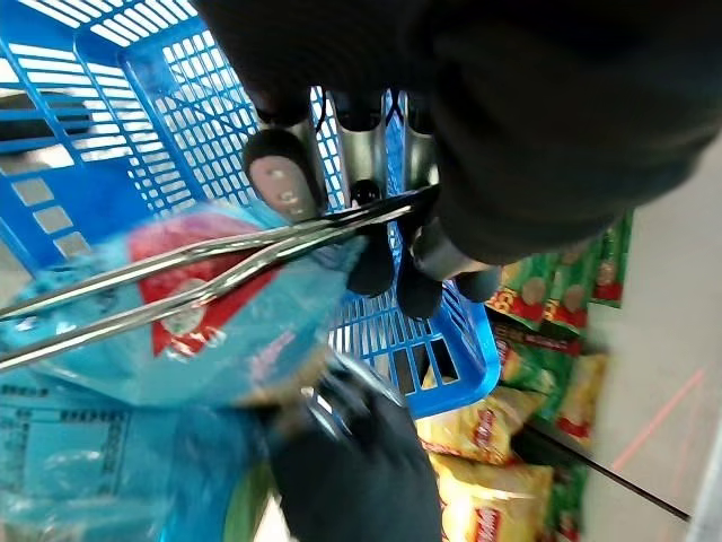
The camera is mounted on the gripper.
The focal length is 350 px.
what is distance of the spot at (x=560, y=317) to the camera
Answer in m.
The distance between the lens and the spot at (x=560, y=317) is 0.58 m.
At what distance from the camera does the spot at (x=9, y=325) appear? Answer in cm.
The spot at (x=9, y=325) sits 11 cm from the camera.
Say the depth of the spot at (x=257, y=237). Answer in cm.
The range from the camera to the spot at (x=257, y=237) is 11 cm.
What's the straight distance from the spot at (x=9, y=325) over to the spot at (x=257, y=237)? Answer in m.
As the crow flies, the spot at (x=9, y=325) to the spot at (x=257, y=237) is 0.08 m.
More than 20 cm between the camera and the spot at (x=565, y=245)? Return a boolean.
false
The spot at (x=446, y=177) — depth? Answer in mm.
Relative to the camera, the spot at (x=446, y=177) sits at a depth of 72 mm.
